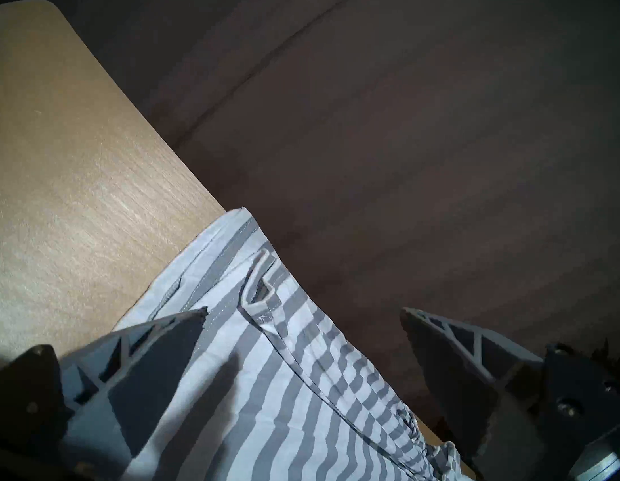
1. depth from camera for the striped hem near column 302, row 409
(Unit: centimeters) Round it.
22 cm.
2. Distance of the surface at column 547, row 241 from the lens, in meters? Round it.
0.77 m.
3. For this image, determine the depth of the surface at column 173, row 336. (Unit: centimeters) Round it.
9 cm.
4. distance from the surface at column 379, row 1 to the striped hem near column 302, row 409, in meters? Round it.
0.76 m.
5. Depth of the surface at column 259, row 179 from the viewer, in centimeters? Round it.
80 cm.
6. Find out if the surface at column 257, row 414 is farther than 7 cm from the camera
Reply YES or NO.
YES.
